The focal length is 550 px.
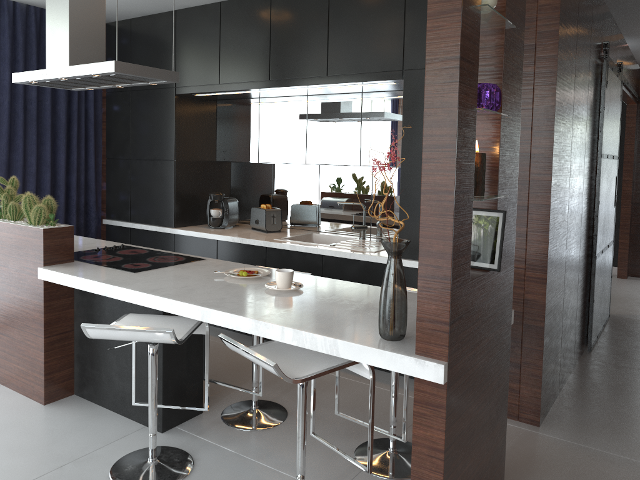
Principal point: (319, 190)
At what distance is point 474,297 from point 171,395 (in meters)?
1.68

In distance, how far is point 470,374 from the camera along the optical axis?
188 centimetres

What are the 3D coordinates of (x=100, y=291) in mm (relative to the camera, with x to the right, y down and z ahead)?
(-1041, 478, 2617)

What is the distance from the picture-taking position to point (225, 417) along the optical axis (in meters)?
2.89

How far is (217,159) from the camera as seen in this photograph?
4.95 metres

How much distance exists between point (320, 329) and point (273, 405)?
50.2 inches

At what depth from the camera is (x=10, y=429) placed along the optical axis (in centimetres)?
272

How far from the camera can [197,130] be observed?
15.6 ft

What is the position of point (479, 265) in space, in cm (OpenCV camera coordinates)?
(59, 28, 204)

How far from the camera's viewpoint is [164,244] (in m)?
4.68

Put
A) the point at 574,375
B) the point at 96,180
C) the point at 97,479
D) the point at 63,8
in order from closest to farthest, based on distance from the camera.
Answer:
the point at 97,479 → the point at 63,8 → the point at 574,375 → the point at 96,180

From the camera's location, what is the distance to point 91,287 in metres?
2.66

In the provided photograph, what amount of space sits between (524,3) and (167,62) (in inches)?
125

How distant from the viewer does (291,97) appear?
4.47 metres

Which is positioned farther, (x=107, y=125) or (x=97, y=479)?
(x=107, y=125)

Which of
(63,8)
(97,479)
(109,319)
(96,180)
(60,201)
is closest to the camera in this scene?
(97,479)

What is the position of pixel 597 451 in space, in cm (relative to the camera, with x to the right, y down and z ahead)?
(133, 125, 265)

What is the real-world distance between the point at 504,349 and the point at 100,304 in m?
2.06

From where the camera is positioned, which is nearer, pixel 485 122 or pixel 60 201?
pixel 485 122

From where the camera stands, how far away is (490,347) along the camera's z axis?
2056mm

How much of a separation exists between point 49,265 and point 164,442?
3.66ft

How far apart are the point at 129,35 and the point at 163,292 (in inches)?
124
